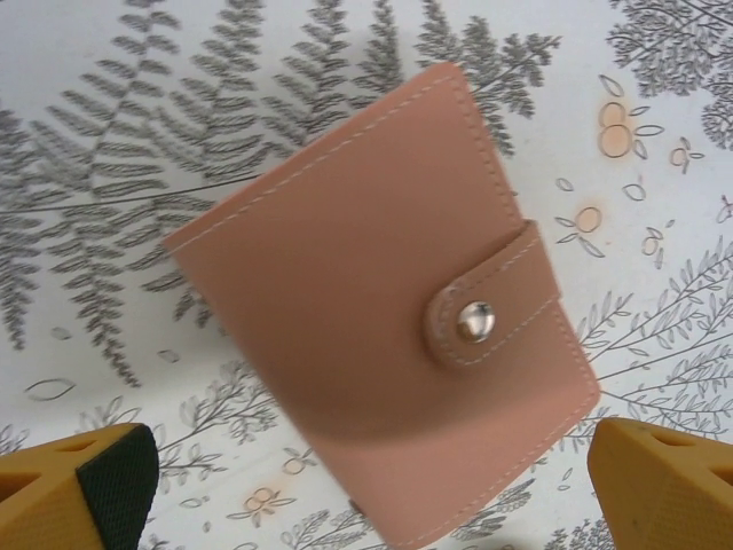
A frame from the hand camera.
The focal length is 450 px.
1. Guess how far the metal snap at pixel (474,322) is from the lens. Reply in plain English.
I'd say 104 mm.
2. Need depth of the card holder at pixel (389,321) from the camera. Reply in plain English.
104 mm from the camera.
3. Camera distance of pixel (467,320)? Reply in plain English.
Roughly 104 mm from the viewpoint.
